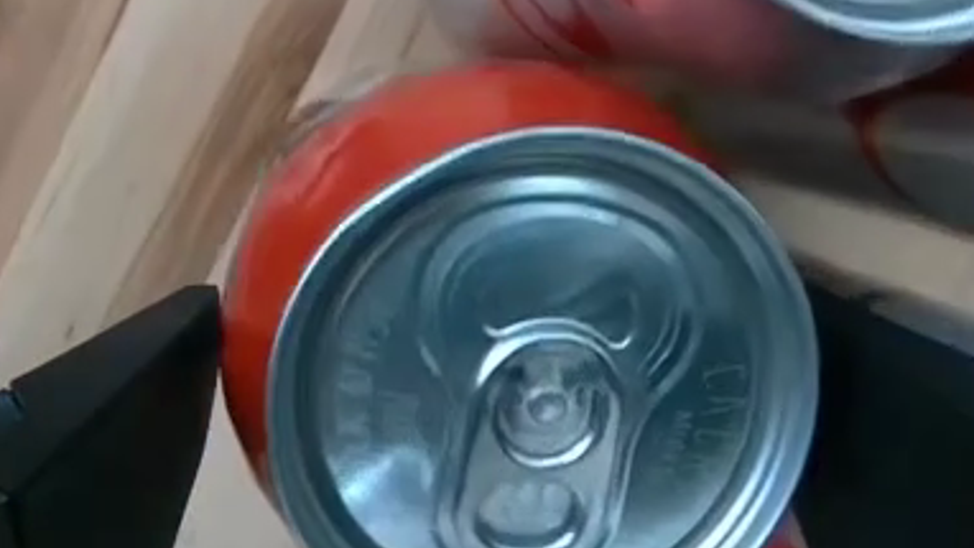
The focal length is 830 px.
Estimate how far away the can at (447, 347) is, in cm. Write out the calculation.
Physical size: about 6.1 cm
Endpoints: (225, 347), (814, 347)
Apparent size = 814 - 225 = 589 px
Depth = focal length * physical size / apparent size = 830 * 6.1 / 589 = 8.6 cm
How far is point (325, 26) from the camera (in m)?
0.19
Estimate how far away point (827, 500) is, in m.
0.09
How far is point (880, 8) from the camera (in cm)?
7.6
